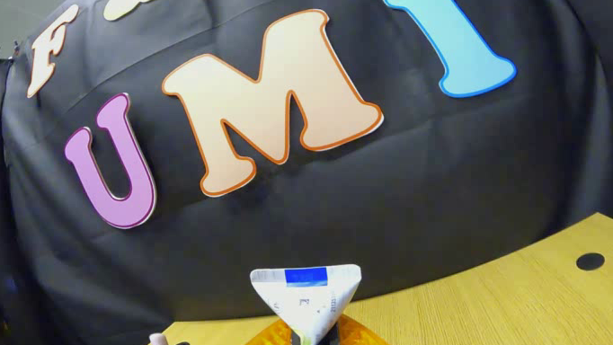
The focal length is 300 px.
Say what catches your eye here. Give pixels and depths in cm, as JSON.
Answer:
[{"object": "toothpaste", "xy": [306, 303], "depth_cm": 10.1}, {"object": "desk", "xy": [528, 330], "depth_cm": 23.6}]

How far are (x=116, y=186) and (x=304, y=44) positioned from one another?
516mm

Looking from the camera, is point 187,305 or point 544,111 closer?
point 544,111

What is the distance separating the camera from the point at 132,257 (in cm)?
57.4

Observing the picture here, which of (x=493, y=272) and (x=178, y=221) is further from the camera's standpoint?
(x=178, y=221)

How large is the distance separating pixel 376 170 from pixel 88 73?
730 mm

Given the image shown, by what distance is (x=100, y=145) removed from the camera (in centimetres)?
53.7

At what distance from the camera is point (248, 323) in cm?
56.1

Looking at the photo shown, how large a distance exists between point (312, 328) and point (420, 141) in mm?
446

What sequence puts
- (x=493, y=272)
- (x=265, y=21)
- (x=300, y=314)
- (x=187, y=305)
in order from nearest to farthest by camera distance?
1. (x=300, y=314)
2. (x=493, y=272)
3. (x=265, y=21)
4. (x=187, y=305)

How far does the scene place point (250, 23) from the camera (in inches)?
19.58

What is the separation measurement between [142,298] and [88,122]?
51.9 cm

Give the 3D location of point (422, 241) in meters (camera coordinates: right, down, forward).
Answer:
(0.219, 0.144, 0.495)

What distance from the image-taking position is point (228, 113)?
20.10 inches

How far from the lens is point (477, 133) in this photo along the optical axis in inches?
17.91

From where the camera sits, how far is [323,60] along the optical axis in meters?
0.485

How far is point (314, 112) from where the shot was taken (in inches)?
19.46

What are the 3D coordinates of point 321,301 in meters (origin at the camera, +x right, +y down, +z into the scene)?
(0.006, 0.056, 0.101)
